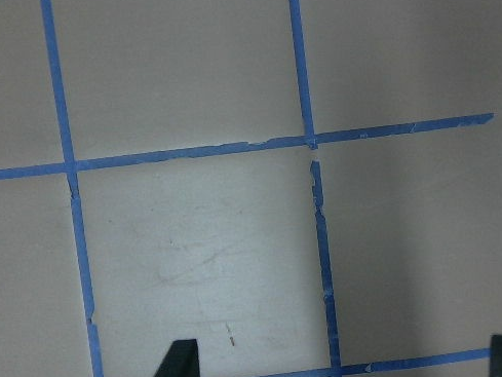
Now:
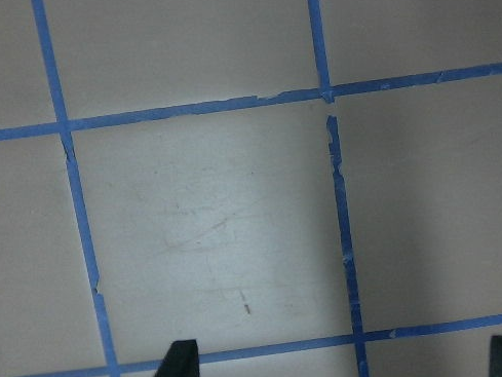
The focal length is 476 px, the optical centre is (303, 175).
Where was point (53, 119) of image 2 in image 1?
[61, 160]
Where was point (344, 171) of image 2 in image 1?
[325, 211]
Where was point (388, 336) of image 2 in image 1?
[364, 370]
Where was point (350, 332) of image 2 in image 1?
[328, 365]
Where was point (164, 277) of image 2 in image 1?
[156, 309]
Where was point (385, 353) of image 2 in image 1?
out of view
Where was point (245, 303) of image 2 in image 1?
[231, 336]
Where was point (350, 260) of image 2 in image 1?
[330, 295]
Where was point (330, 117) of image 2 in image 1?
[313, 162]
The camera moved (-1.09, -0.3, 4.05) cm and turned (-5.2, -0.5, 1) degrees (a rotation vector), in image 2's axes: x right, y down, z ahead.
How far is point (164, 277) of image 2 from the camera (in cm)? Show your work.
In image 1: (156, 309)
Lens distortion: small
Corrected for the turn = (156, 309) rotated by (5.2, 0.5, -1) degrees = (166, 266)
Shift in y = 266 − 277 = -11 px
Pixels from centre = 266 − 175 = 91 px
Depth = (focal length × move down − pixels from centre × move ahead) / shift = (476 × (-0.3) − 91 × 4.05) / (-11) = (-142.8 − 368.55) / (-11) = -511.35 / (-11) = 46.5 cm
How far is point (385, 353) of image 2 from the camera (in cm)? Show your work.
In image 1: out of view, so can't triangulate
Depth by eye ≈ 47.0 cm
